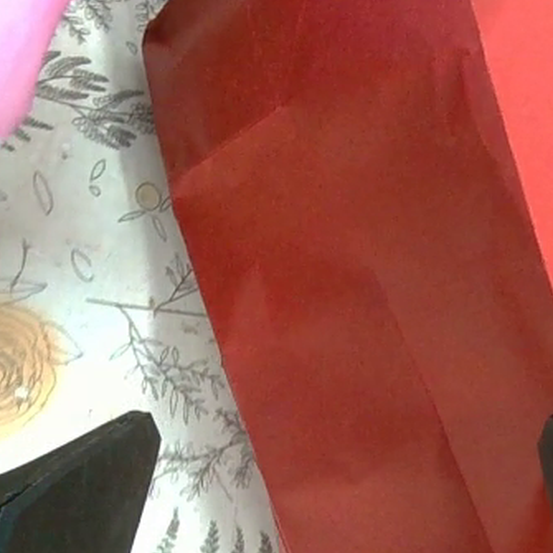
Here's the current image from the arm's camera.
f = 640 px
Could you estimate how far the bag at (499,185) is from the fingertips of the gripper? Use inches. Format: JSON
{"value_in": 2.5}
